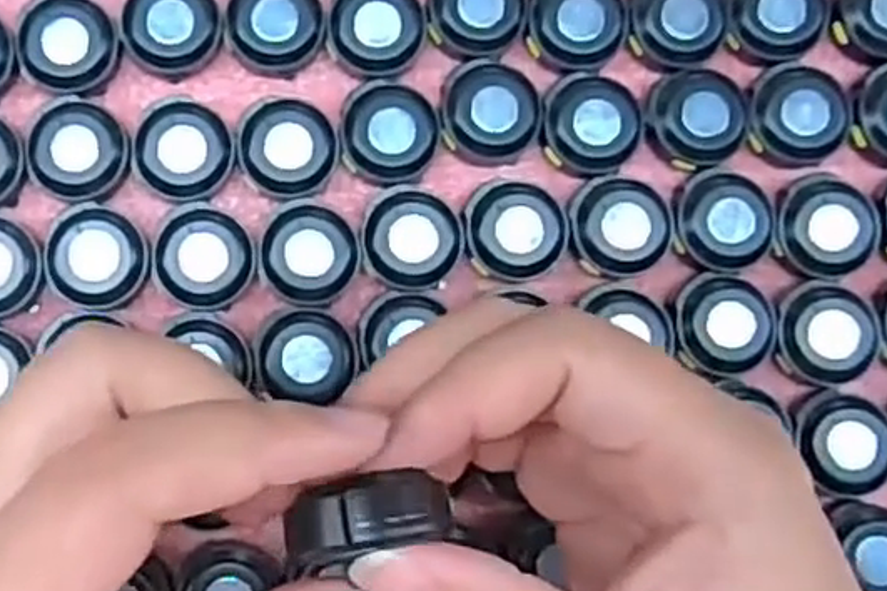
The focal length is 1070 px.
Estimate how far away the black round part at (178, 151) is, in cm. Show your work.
Edges: (182, 101), (182, 200)
Physical size ≈ 2.9 cm
Apparent size = 200 - 101 = 99 px
Distance = focal length * physical size / apparent size = 1070 * 2.9 / 99 = 31.3 cm
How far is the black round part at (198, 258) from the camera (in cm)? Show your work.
Edges: (204, 208), (204, 309)
Physical size ≈ 2.9 cm
Apparent size = 309 - 208 = 101 px
Distance = focal length * physical size / apparent size = 1070 * 2.9 / 101 = 30.7 cm
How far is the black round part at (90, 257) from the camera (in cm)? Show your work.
Edges: (45, 257), (148, 257)
Physical size ≈ 3.0 cm
Apparent size = 148 - 45 = 103 px
Distance = focal length * physical size / apparent size = 1070 * 3.0 / 103 = 31.2 cm
